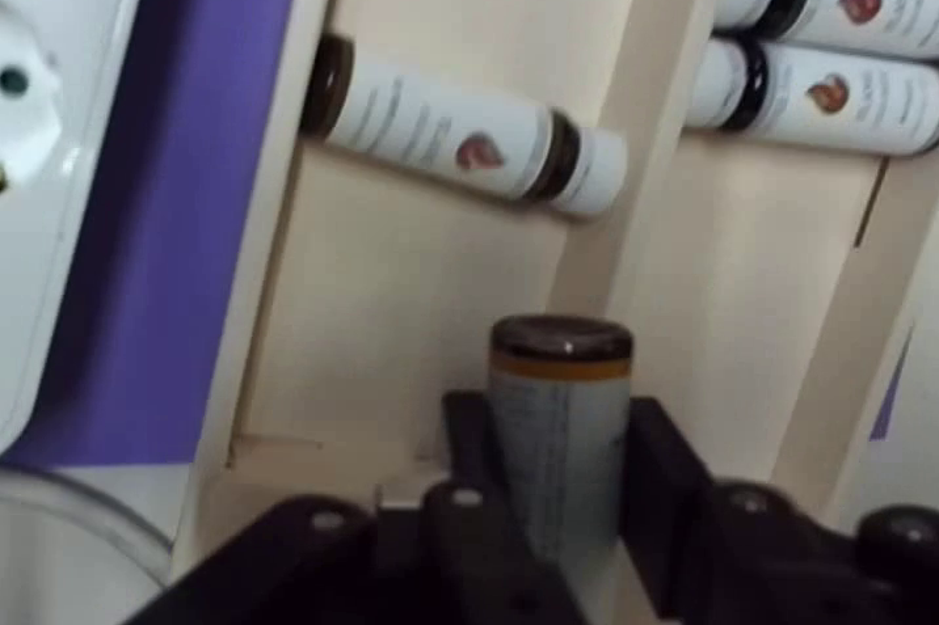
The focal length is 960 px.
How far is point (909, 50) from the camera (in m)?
0.247
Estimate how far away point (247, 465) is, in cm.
23.1
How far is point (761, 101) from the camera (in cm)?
23.6
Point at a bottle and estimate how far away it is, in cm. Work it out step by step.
Pixel: (491, 142)
Edges: (448, 181), (478, 92)
Span in pixels = sqrt((478 - 448)^2 + (181 - 92)^2) = 94 px
Actual span: about 2.1 cm
Distance = focal length * actual span / span in pixels = 960 * 2.1 / 94 = 21.4 cm
